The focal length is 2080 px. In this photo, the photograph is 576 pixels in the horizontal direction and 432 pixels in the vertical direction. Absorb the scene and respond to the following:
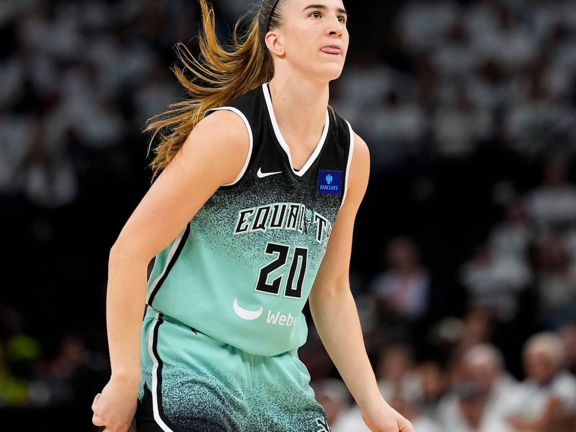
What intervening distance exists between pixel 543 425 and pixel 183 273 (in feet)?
31.5

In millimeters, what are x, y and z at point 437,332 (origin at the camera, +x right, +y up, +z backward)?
(1519, -1187, -21140)

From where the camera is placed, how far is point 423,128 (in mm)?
26600

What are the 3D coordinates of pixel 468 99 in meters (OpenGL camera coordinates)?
(2.30, 1.49, -26.50)

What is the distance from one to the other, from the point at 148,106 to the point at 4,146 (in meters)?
2.73

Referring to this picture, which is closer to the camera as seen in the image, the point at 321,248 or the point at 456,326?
the point at 321,248

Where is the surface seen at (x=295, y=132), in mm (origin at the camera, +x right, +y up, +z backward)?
(29, 309, -7663)

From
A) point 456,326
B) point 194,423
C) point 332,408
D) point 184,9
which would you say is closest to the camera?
point 194,423

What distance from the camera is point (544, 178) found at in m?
24.2

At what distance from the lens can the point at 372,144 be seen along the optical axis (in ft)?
87.0

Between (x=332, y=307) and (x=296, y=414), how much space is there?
0.76 metres

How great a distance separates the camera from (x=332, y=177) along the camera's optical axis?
25.6 feet

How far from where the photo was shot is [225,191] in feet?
24.4

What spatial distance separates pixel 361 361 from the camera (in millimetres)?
8072

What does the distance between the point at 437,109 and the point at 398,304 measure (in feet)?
16.8

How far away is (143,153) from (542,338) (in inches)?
357

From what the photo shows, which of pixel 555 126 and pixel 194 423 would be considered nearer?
pixel 194 423

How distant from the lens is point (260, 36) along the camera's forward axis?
804cm

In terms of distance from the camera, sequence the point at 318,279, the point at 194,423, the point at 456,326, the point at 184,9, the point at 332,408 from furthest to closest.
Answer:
1. the point at 184,9
2. the point at 456,326
3. the point at 332,408
4. the point at 318,279
5. the point at 194,423

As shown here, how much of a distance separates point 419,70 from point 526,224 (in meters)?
4.80

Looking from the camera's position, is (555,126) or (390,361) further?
(555,126)

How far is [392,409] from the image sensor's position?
7998 mm

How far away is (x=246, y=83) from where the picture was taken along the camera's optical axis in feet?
27.2
